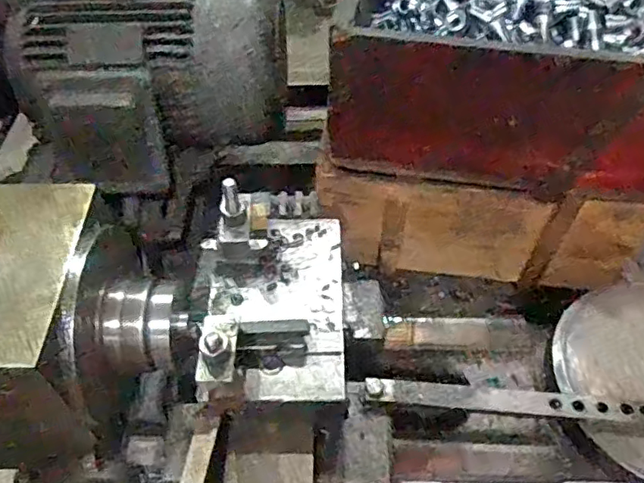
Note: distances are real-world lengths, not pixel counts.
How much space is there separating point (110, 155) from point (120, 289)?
232mm

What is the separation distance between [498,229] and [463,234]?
0.125 feet

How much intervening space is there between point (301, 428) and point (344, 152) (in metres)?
0.290

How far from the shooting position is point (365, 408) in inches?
18.81

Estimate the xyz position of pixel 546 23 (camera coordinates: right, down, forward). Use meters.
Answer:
(0.215, -0.209, 0.582)

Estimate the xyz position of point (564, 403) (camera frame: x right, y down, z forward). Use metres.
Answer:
(0.195, 0.132, 0.480)

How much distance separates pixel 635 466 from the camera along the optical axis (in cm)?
46.5

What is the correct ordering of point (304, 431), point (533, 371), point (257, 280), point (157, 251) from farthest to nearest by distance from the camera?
point (157, 251) → point (533, 371) → point (257, 280) → point (304, 431)

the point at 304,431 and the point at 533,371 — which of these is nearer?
the point at 304,431

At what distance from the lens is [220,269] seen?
50.2cm

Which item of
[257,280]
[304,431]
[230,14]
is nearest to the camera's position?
[304,431]

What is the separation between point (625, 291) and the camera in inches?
21.80

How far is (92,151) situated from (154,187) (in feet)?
0.245

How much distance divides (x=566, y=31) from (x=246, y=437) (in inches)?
19.21

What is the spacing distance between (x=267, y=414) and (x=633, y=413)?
28.9 centimetres

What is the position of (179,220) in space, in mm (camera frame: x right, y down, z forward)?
(-173, -25, 698)

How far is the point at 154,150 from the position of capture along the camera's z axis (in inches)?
24.09

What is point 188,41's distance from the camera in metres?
0.622

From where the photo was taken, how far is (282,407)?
46.3 centimetres

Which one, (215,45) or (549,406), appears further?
(215,45)

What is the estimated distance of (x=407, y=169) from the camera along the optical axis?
24.32 inches

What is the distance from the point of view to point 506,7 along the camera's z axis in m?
0.594
